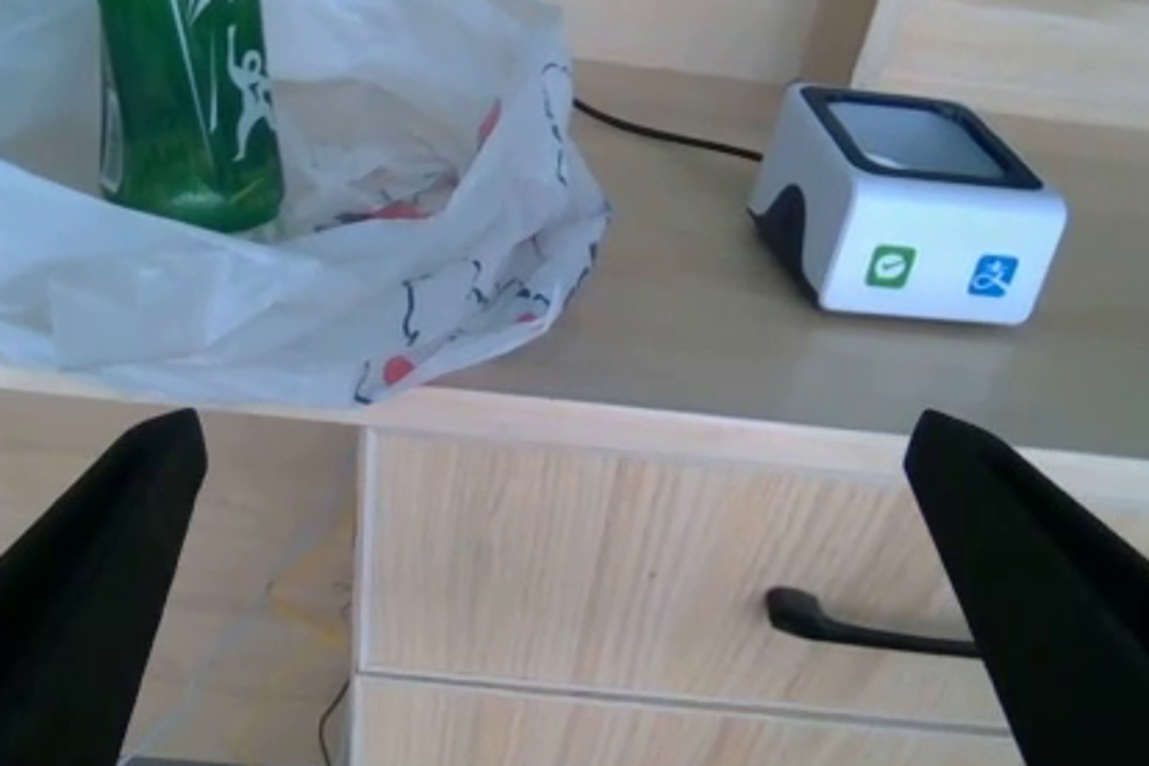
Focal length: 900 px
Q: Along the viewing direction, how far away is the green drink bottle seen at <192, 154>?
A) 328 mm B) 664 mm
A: A
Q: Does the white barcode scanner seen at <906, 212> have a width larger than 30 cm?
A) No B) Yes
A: A
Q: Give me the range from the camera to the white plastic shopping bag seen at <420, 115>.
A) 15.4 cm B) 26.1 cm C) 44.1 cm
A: C
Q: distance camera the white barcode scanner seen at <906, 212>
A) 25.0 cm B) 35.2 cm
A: B
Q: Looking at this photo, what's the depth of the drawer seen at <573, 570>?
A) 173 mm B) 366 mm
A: B
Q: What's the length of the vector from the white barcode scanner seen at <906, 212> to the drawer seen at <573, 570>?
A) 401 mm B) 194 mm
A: B
